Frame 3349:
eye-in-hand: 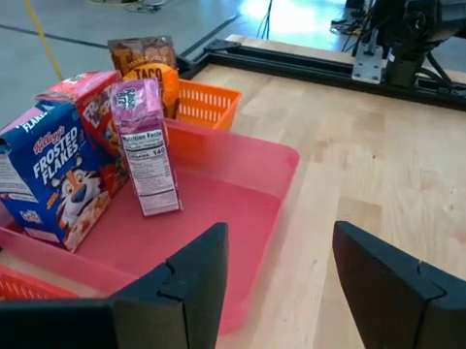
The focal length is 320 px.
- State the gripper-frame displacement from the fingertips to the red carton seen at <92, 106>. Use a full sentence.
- The gripper-frame move from the fingertips to the red carton seen at <92, 106> is 15.7 centimeters left, 1.8 centimeters up and 19.9 centimeters forward.
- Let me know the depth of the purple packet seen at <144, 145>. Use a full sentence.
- The purple packet seen at <144, 145> sits 26.1 centimeters from the camera.
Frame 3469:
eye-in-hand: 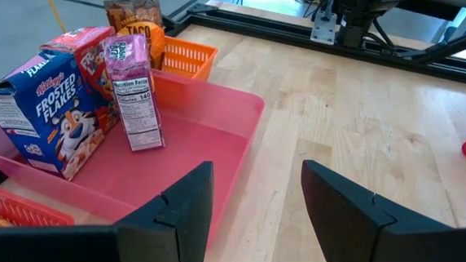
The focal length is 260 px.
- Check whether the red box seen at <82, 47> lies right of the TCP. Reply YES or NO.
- NO
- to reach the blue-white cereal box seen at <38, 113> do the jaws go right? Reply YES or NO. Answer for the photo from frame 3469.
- NO
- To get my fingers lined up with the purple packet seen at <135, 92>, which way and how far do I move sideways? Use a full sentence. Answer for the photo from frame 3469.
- The TCP must translate sideways to align with the purple packet seen at <135, 92>, by 10.7 centimeters left.
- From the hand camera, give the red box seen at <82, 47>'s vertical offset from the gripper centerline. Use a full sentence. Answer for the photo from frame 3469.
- The gripper's vertical error to the red box seen at <82, 47>, expressed in its own frame, is 3.6 centimeters up.
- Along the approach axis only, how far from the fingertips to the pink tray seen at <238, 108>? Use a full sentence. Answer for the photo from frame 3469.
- Moving straight along its axis, the tool tip reaches the level of the pink tray seen at <238, 108> after 23.7 centimeters.
